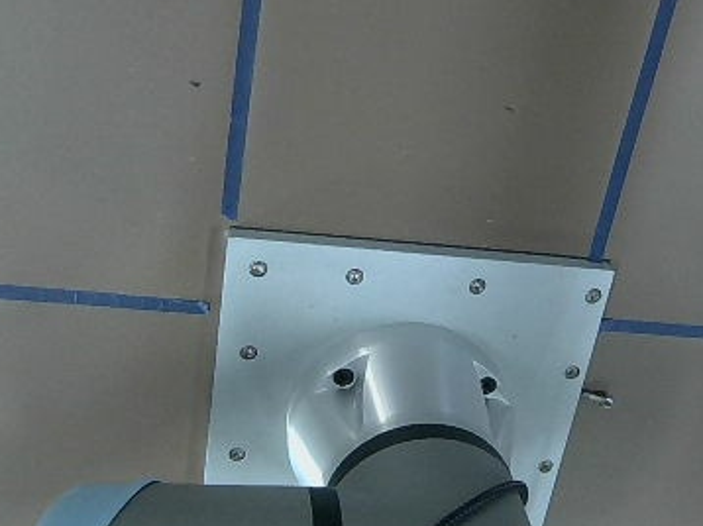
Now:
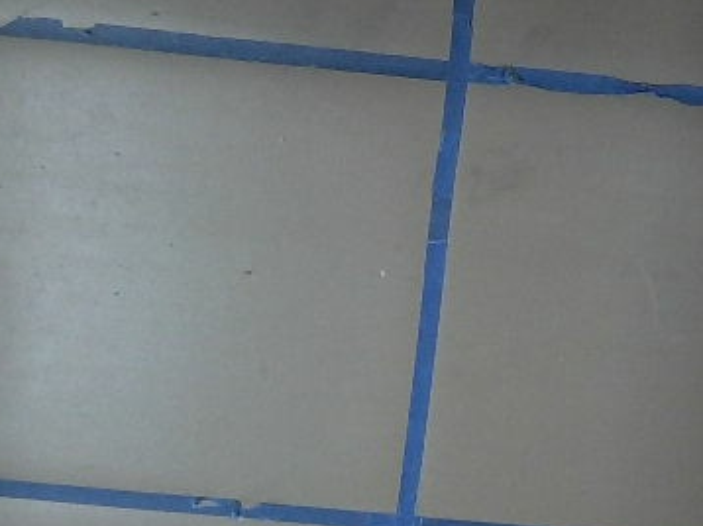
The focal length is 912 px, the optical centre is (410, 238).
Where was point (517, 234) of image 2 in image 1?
out of view
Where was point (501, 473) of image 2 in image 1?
out of view
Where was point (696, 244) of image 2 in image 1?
out of view
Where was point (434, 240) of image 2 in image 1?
out of view
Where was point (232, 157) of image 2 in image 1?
out of view
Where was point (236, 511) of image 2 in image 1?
out of view
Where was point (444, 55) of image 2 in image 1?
out of view
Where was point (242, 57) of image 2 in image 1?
out of view
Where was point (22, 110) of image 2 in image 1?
out of view
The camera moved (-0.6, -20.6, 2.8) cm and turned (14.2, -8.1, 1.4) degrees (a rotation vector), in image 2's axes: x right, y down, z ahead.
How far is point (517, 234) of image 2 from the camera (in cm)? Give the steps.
In image 1: out of view, so can't triangulate
Depth ≈ 45.7 cm
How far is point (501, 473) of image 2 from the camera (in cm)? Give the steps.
In image 1: out of view, so can't triangulate
Depth ≈ 48.2 cm
